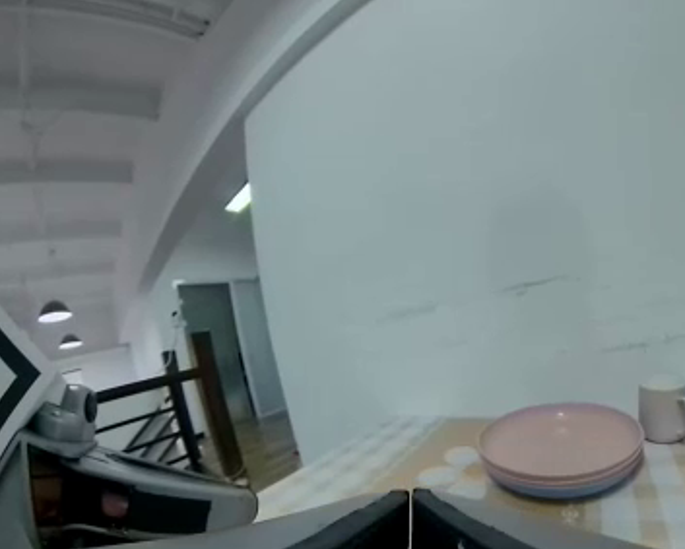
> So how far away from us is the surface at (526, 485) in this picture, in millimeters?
240 mm.
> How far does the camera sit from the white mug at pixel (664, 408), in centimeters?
22.9 cm.
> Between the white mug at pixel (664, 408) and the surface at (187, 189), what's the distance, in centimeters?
238.9 cm.
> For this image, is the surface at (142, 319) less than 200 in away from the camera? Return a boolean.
True
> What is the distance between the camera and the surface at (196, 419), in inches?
131.8 in.
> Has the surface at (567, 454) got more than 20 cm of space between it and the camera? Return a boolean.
True
